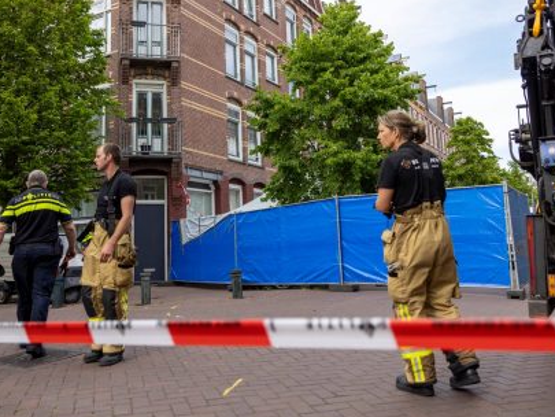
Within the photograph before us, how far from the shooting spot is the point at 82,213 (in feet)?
58.2

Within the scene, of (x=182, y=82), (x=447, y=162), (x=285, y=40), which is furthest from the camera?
(x=447, y=162)

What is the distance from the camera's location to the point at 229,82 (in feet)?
68.6

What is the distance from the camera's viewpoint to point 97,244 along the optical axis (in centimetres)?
476

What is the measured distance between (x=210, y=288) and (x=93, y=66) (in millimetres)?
6923

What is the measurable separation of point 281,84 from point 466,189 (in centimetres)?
1545

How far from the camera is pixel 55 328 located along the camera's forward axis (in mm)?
2176

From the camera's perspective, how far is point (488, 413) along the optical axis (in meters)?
3.12

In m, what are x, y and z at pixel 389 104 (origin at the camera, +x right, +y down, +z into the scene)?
(3.19, -2.95, 15.28)

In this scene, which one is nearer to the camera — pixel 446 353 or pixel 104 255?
pixel 446 353

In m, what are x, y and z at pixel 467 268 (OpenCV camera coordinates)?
(3.58, 1.12, 10.25)

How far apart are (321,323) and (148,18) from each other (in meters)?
18.5

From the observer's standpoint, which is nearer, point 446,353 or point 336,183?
point 446,353

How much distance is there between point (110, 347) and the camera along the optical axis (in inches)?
183

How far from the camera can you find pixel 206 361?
4637 millimetres

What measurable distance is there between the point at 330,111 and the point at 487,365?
1165cm

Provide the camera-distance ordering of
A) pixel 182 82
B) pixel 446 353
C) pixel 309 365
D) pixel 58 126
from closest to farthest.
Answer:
pixel 446 353, pixel 309 365, pixel 58 126, pixel 182 82

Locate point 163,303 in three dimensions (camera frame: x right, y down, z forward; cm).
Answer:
(-243, 203, 1128)

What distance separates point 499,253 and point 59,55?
11.1 m

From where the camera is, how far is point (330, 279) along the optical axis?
39.1ft

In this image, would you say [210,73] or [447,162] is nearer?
[210,73]

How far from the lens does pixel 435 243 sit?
11.5 feet

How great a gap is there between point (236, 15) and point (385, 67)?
864cm
